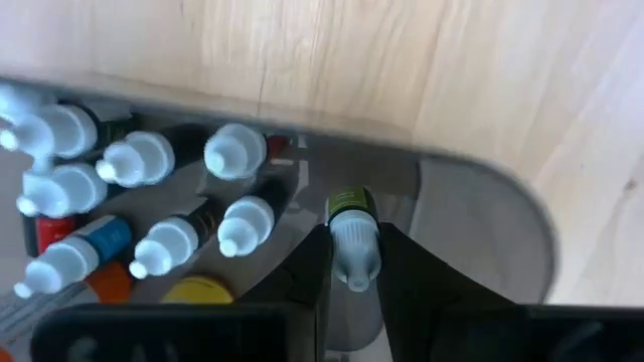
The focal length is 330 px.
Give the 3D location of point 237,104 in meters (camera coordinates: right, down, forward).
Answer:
(-0.038, -0.035, 0.143)

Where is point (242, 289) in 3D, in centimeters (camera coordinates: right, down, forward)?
(-4.4, 5.5, 17.1)

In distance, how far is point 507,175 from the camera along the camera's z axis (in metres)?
0.142

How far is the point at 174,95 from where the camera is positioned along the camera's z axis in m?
0.144

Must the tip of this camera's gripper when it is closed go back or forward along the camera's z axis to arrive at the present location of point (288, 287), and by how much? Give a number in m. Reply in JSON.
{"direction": "back", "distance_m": 0.045}

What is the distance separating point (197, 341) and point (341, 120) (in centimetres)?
11.7

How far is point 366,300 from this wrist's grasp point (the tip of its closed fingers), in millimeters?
71

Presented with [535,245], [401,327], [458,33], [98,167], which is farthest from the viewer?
[535,245]

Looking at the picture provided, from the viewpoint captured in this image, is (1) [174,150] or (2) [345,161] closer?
(1) [174,150]

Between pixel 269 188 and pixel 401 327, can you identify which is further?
pixel 269 188

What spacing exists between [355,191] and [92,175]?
0.100m

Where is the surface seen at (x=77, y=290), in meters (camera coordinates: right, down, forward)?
(-0.108, 0.046, 0.141)

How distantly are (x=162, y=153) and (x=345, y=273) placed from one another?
7.7cm

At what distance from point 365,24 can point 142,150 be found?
96 mm

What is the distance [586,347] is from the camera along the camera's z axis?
36 mm

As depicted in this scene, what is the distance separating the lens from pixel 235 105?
0.143m

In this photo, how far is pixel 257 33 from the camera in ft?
0.441

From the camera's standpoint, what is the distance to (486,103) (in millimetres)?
135

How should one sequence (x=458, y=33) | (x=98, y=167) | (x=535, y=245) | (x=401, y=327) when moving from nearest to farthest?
1. (x=401, y=327)
2. (x=98, y=167)
3. (x=458, y=33)
4. (x=535, y=245)

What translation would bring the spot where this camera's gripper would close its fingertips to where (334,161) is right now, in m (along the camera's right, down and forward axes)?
(-0.006, -0.029, 0.037)

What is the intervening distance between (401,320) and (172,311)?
0.180 feet

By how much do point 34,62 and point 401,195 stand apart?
0.178 m

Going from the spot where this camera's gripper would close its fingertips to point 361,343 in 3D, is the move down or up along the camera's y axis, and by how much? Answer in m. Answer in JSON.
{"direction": "down", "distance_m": 0.067}

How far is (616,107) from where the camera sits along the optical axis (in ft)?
0.429

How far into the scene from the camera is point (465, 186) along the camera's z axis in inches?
5.72

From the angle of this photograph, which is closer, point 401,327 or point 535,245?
point 401,327

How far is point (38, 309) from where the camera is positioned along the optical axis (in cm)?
12.7
